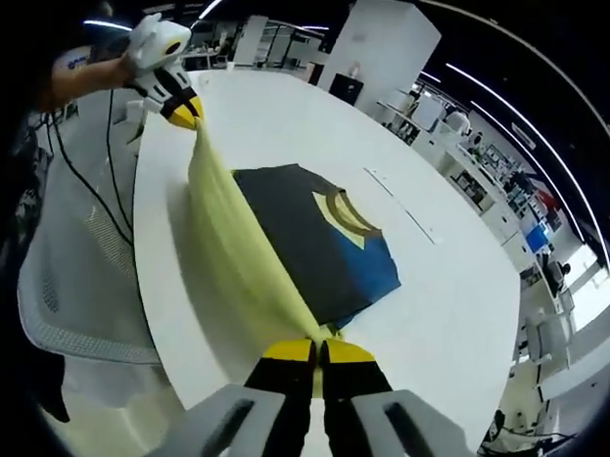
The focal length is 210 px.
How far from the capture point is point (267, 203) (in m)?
0.35

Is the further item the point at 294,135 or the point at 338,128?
the point at 338,128

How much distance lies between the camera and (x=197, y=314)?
0.20m

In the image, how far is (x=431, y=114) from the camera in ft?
5.86

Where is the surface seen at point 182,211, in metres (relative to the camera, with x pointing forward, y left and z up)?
(0.287, 0.194, 0.030)

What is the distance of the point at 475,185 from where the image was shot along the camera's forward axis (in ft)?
11.11

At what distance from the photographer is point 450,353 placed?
25.3cm

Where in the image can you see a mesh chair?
[79,285]

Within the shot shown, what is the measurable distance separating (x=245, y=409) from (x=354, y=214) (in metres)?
0.38

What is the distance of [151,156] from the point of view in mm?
350

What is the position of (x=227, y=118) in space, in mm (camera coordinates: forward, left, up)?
(547, 241, 343)

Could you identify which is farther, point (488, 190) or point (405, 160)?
point (488, 190)

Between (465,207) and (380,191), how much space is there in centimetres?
57.3

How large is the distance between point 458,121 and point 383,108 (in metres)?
2.10

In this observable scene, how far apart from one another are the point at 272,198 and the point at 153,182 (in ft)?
0.78

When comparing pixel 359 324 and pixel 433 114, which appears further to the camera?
pixel 433 114

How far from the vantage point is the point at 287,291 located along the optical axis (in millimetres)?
138

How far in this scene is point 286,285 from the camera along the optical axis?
0.459ft
